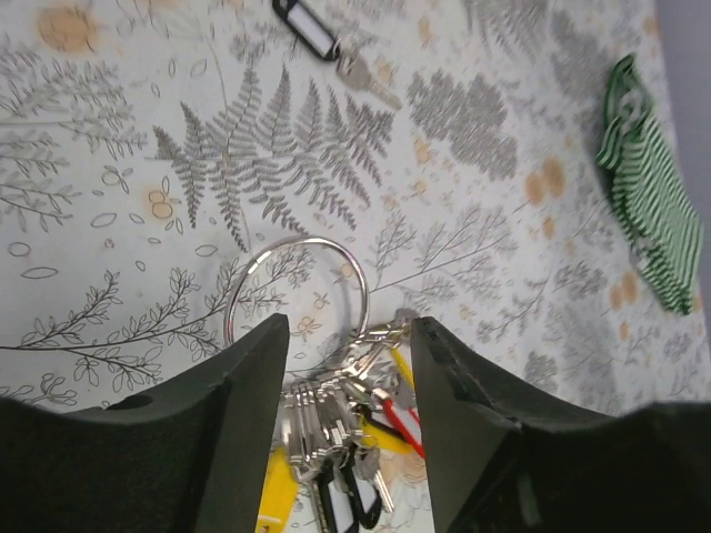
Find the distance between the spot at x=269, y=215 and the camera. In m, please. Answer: Approx. 0.231 metres
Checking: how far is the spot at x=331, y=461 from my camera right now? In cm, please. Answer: Approx. 23.2 centimetres
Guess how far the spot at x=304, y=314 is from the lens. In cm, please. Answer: Approx. 23.8 centimetres
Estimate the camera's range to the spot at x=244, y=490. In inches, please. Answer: Approx. 3.6 inches
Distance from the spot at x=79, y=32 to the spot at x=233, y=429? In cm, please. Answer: Approx. 19.5 centimetres
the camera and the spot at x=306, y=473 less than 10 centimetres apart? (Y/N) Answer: N
